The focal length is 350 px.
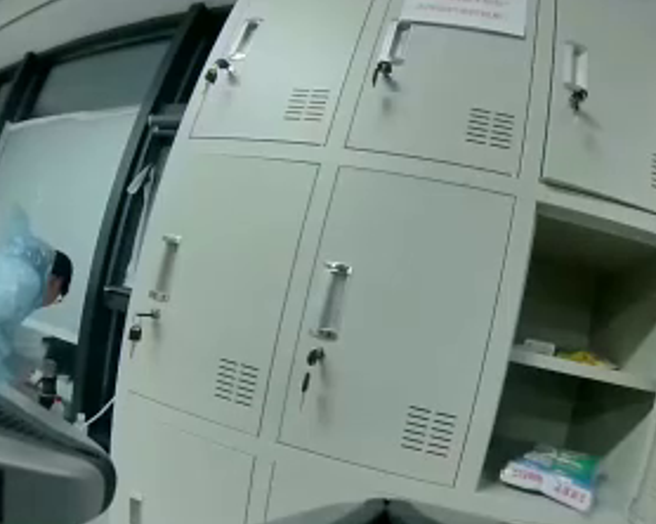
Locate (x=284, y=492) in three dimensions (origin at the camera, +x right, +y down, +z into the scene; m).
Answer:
(-0.076, 0.338, 0.466)

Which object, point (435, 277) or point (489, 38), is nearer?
point (435, 277)

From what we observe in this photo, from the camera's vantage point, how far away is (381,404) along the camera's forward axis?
45.5 cm

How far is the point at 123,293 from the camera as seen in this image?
1.60m

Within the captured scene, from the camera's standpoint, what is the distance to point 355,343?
48.3 cm

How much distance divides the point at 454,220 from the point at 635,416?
482mm

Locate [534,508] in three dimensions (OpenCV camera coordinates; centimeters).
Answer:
(27.9, 33.6, 36.3)

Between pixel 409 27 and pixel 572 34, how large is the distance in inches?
11.16

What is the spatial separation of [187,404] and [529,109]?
28.05 inches

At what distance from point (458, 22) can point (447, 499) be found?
770 mm

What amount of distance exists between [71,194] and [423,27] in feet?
6.92

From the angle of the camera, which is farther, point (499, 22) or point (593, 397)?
point (593, 397)

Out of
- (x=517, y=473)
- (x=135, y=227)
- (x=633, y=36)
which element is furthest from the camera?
(x=135, y=227)

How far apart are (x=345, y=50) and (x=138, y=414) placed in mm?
721

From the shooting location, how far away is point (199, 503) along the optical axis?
50.0 cm

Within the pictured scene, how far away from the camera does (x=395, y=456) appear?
0.43 metres

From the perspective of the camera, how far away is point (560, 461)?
42.6cm

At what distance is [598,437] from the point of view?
1.794 feet

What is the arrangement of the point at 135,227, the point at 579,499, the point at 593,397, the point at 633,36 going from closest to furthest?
the point at 579,499
the point at 633,36
the point at 593,397
the point at 135,227

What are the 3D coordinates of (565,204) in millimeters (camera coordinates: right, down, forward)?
(332, -94, 444)

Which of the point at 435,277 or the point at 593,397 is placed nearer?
the point at 435,277

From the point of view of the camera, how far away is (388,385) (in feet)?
1.50

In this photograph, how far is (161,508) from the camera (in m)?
0.52
